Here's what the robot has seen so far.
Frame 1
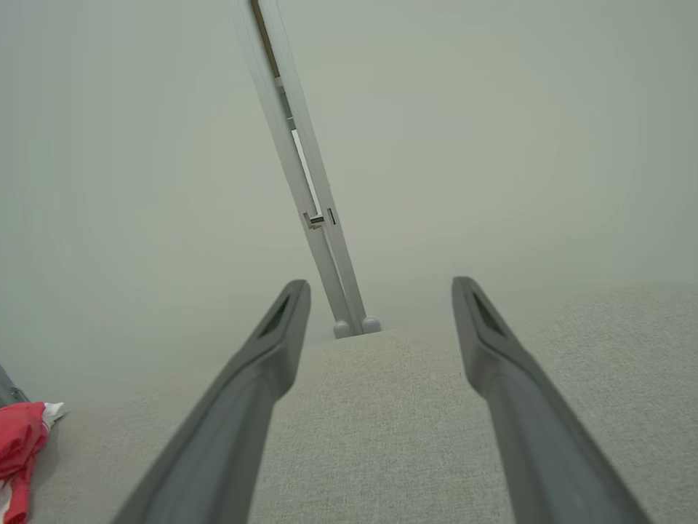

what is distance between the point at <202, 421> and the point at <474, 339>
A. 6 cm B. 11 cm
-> A. 6 cm
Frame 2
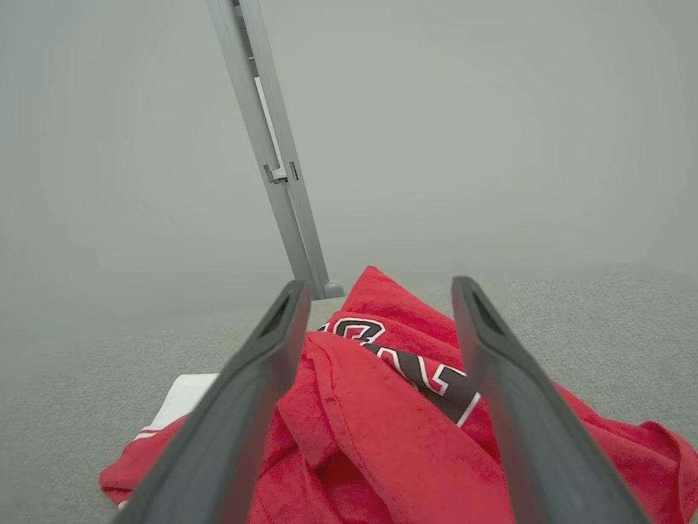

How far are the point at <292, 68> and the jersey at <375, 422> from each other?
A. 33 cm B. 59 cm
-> B. 59 cm
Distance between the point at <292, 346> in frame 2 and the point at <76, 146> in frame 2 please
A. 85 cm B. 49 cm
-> A. 85 cm
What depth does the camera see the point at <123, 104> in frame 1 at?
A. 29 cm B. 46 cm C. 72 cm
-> C. 72 cm
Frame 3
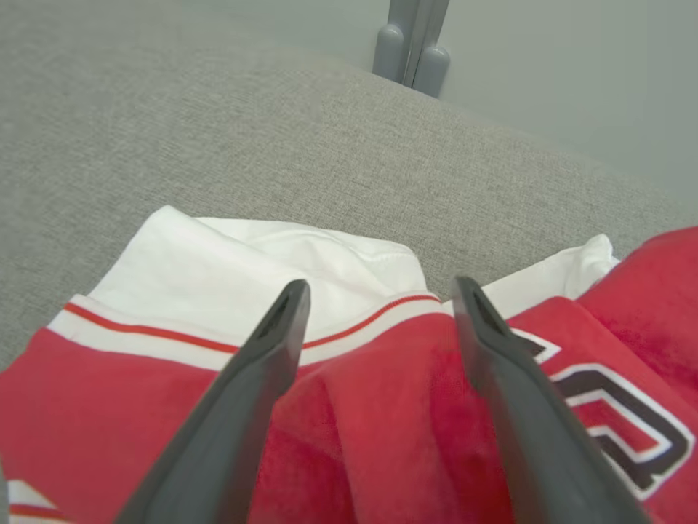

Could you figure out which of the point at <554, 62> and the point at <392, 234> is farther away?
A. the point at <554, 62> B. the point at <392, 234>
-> A. the point at <554, 62>
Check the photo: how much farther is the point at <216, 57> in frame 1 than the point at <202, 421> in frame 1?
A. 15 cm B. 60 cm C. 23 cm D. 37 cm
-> B. 60 cm
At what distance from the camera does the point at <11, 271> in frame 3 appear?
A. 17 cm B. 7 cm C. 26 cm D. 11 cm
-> A. 17 cm
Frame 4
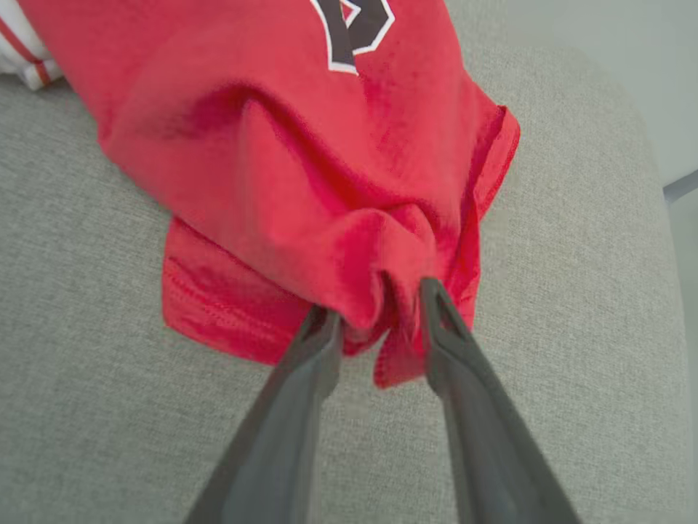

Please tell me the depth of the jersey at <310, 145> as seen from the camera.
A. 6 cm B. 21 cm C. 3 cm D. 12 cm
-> D. 12 cm
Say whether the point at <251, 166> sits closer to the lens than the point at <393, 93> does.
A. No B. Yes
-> B. Yes
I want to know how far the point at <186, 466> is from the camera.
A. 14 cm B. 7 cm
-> A. 14 cm
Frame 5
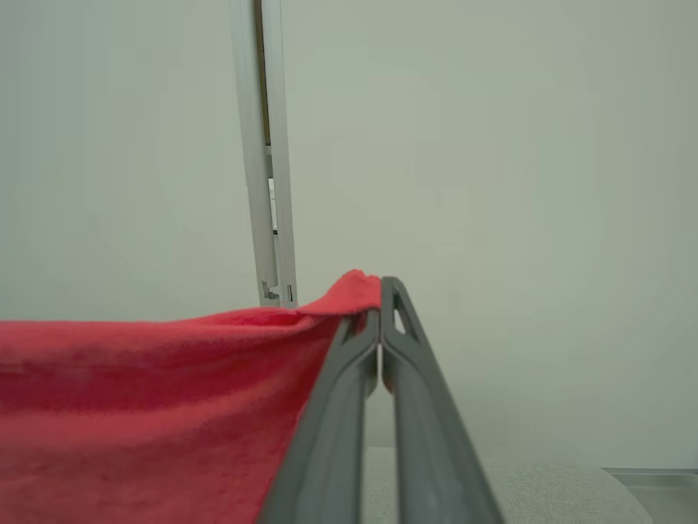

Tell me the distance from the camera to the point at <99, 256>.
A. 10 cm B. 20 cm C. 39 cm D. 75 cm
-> D. 75 cm
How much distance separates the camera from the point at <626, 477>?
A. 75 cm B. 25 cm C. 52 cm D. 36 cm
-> A. 75 cm
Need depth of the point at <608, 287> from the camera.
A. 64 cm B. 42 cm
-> A. 64 cm
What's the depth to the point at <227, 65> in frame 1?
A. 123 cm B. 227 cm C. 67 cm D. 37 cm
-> C. 67 cm
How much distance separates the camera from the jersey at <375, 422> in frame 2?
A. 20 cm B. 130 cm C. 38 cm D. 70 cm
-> A. 20 cm
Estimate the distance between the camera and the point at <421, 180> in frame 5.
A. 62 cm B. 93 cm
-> A. 62 cm
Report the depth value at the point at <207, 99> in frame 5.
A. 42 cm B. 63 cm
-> B. 63 cm
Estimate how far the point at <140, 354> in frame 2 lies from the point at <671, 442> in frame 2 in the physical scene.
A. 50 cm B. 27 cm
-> A. 50 cm
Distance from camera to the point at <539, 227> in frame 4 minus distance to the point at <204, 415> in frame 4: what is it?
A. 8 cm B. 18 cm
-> A. 8 cm
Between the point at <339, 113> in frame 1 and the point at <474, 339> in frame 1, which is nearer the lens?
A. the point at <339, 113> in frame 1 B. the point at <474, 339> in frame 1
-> B. the point at <474, 339> in frame 1
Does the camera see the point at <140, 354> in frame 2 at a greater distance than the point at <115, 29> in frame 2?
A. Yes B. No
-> B. No
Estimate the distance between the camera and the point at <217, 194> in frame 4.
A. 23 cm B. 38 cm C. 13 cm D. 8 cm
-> C. 13 cm
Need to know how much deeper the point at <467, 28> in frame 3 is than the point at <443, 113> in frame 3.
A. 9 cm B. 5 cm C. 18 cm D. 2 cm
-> C. 18 cm
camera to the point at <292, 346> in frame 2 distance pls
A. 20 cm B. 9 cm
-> B. 9 cm
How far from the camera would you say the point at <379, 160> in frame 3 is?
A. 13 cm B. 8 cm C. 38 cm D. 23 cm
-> D. 23 cm
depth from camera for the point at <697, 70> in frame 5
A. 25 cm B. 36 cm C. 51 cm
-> C. 51 cm
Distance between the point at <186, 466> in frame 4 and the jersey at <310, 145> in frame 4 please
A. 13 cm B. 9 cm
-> A. 13 cm
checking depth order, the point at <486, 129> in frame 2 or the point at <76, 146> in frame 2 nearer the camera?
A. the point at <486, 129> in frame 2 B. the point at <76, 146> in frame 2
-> A. the point at <486, 129> in frame 2
